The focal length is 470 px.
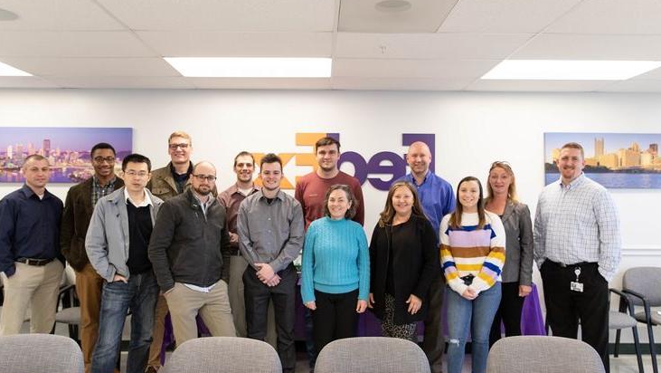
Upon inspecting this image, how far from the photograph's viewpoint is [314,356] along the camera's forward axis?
12.1 ft

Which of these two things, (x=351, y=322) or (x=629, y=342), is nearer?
(x=351, y=322)

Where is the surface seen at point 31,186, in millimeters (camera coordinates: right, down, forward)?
(-2367, 4, 3693)

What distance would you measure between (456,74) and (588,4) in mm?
1628

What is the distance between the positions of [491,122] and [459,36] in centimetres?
203

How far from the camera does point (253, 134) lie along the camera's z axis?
4956 millimetres

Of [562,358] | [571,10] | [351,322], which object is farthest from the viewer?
[351,322]

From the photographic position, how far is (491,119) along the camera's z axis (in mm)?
5007

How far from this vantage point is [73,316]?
4043 millimetres

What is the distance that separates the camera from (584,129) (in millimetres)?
4957

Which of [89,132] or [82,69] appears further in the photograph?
[89,132]

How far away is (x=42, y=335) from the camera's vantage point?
2.06 m

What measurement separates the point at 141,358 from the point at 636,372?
415 cm

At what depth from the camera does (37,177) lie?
3673 mm

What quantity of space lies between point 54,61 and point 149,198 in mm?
1490

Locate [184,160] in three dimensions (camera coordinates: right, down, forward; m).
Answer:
(-1.19, -0.21, 3.81)

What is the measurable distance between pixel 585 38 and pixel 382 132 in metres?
2.14

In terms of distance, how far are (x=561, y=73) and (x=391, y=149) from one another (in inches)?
67.4

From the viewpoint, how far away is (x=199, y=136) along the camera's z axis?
4.94 meters

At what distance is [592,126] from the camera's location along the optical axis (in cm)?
496

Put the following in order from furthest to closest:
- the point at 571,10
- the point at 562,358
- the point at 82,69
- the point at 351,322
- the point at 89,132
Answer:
the point at 89,132 → the point at 82,69 → the point at 351,322 → the point at 571,10 → the point at 562,358

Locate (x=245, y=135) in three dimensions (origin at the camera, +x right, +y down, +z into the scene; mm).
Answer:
(-895, -537, 4955)

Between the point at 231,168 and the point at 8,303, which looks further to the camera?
the point at 231,168
